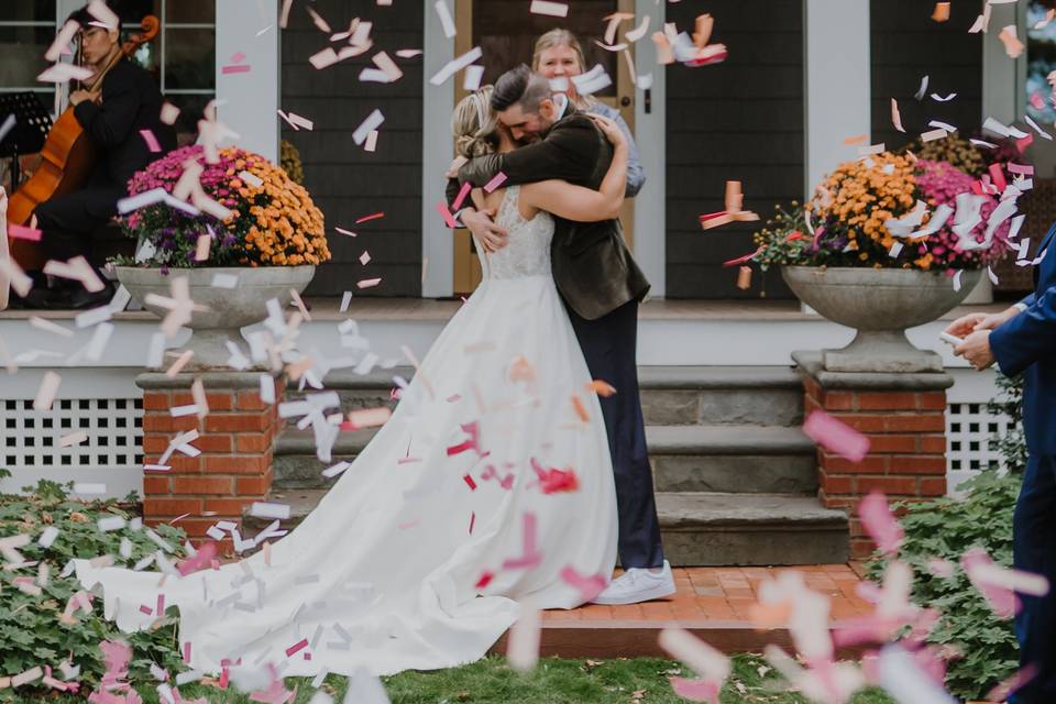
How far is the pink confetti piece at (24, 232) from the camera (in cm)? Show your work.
Opposite edges: (7, 230), (41, 235)
Real size ≈ 16.8 cm
Apparent size = sqrt((41 - 7)^2 + (235 - 230)^2) = 34 px
Focal length ≈ 1520 px
Distance from the camera = focal length * real size / apparent size = 1520 * 16.8 / 34 = 751.1 cm
